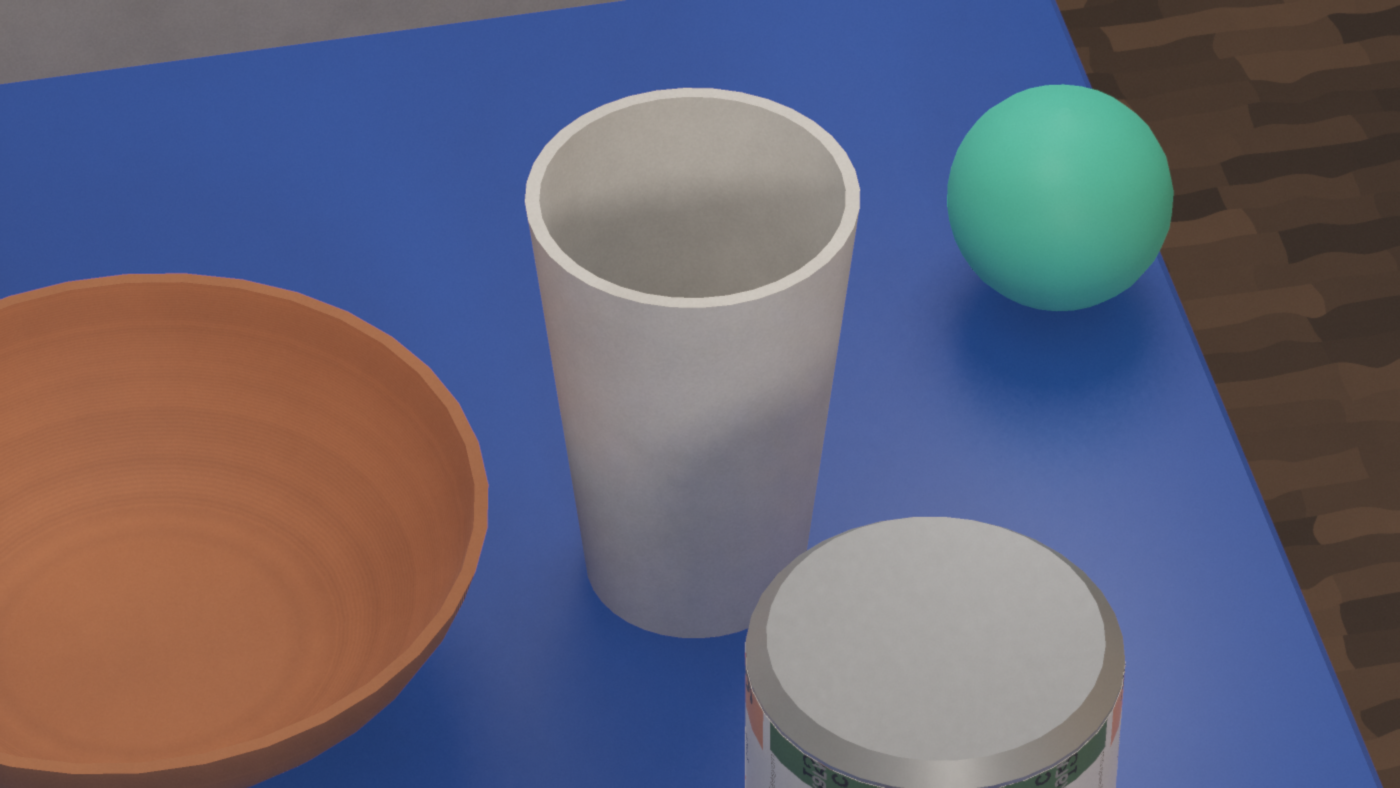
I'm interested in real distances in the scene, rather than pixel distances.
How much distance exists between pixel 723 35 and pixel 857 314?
0.364 feet

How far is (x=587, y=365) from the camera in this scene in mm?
1070

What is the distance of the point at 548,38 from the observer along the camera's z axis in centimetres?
128.2

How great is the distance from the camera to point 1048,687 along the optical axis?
0.964m

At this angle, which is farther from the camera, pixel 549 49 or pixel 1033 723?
pixel 549 49

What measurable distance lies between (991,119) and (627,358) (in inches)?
6.34

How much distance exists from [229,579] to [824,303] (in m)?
0.163

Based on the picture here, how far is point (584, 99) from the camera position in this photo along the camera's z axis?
4.147ft

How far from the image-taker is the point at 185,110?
4.139 ft

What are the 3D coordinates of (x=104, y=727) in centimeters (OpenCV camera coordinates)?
(-13.1, 7.3, 110.2)

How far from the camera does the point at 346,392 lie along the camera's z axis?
1142 millimetres

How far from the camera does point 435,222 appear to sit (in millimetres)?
1230

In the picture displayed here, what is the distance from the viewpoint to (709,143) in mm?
1100

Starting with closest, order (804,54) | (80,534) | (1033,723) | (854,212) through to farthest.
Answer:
(1033,723), (854,212), (80,534), (804,54)

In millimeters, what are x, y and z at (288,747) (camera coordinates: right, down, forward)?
(-86, 74, 1047)

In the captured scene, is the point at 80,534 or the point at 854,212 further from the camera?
the point at 80,534

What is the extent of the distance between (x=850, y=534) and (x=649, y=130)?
14.0 centimetres
